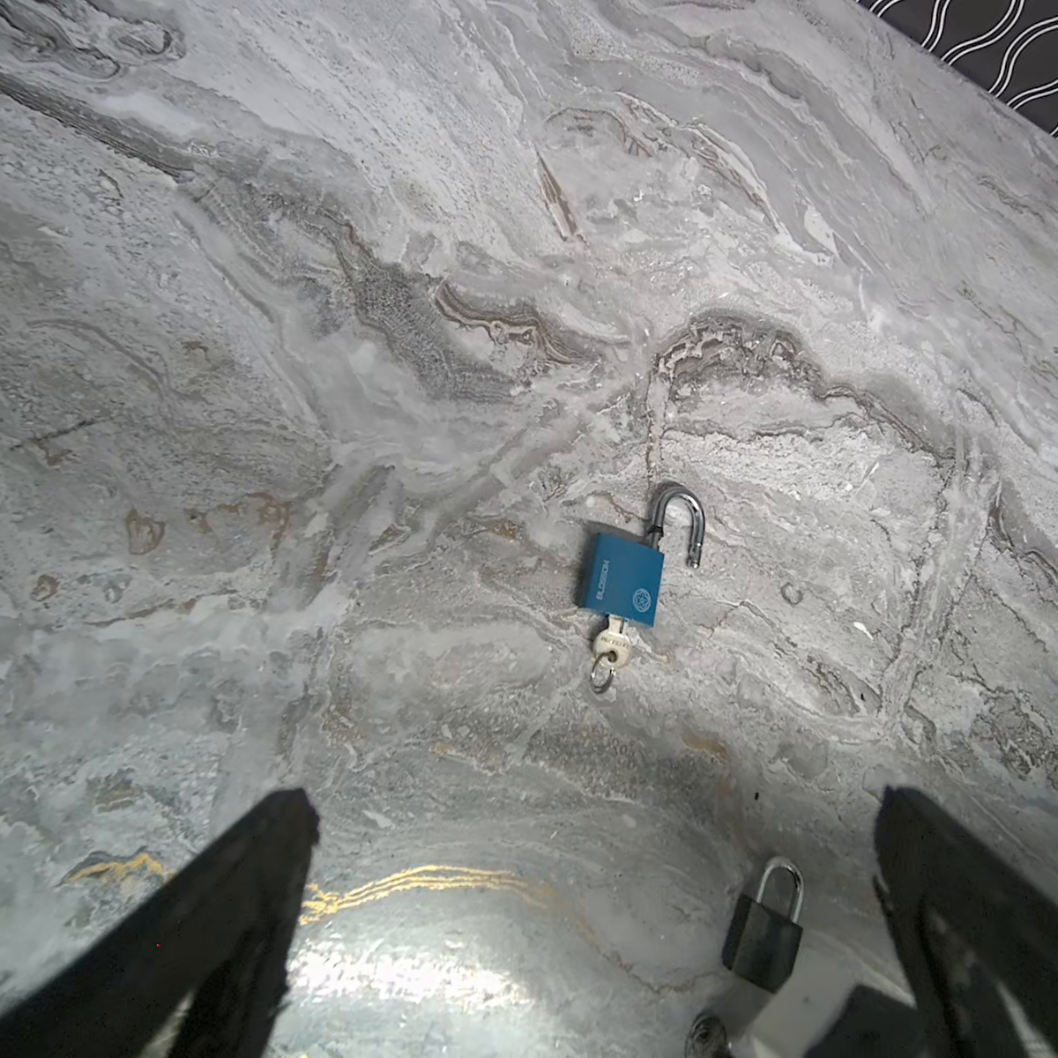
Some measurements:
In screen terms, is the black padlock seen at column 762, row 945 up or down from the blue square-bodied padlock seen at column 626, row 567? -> down
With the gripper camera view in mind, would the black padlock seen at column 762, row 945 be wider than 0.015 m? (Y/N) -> Y
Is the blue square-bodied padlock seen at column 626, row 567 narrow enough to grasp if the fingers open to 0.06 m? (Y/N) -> Y
